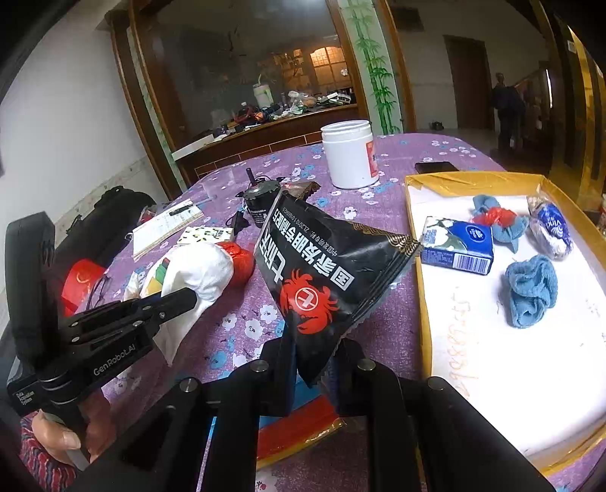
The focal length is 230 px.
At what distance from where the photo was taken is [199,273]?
0.17 meters

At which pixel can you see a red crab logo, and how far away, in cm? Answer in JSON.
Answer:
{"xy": [322, 305], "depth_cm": 9.0}

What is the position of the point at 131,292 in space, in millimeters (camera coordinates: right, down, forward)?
(-225, 40, 231)

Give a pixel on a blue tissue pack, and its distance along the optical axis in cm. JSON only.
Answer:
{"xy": [458, 246], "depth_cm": 17.1}

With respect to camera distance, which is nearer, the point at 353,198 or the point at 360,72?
the point at 353,198

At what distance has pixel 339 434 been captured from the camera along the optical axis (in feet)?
0.37

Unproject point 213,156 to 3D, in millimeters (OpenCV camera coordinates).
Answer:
(-585, -635, 1237)

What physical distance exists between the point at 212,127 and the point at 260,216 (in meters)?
1.41

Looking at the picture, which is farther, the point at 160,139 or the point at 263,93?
the point at 160,139

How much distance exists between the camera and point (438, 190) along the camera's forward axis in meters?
0.26

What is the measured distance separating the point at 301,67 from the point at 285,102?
9.31 inches

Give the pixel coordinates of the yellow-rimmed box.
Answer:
(416, 273)

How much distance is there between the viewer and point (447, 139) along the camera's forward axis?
1.637 ft

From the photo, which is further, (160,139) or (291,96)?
(160,139)

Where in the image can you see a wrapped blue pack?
(551, 231)

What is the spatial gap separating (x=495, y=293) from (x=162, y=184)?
190.0 cm

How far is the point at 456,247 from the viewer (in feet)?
0.56

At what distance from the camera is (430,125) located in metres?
3.38

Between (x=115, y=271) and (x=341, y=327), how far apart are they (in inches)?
20.81

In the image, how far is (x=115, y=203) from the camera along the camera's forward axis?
3.402ft

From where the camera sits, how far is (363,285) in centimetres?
8.2
